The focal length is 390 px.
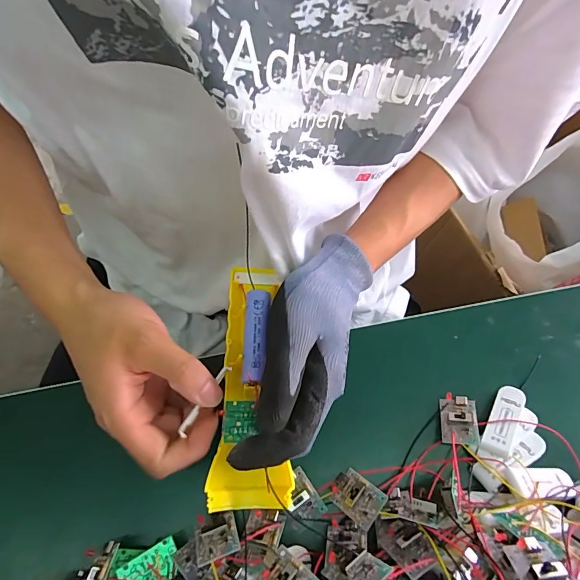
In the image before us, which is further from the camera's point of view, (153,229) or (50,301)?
(153,229)

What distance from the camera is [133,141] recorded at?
270 mm

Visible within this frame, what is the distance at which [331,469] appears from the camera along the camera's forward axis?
284mm

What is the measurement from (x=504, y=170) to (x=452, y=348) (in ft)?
0.51

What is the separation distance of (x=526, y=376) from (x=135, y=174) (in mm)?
345

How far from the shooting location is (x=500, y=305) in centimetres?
33.8

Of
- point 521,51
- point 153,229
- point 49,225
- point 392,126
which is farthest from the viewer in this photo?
point 153,229

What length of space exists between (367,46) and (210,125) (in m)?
0.10

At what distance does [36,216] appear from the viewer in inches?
11.26

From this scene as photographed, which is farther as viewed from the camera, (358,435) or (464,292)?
(464,292)

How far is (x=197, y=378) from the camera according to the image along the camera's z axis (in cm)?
23.3

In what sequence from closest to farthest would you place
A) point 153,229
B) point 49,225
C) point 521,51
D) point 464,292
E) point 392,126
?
point 392,126, point 521,51, point 49,225, point 153,229, point 464,292

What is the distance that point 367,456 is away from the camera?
286mm

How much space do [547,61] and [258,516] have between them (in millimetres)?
359

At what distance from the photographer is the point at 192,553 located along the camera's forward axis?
0.24 meters

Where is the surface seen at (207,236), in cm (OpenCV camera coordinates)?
(-6.9, -4.4, 33.4)

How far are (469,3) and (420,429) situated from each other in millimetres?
268

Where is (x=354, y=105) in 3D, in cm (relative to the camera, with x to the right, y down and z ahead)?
(3.4, -9.5, 20.4)

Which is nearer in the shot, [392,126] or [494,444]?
[392,126]

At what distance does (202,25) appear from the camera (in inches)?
6.02

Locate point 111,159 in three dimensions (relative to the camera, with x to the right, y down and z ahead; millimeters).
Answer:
(-128, -93, 291)

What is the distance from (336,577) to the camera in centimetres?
21.0

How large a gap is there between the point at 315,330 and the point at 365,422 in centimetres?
10.7
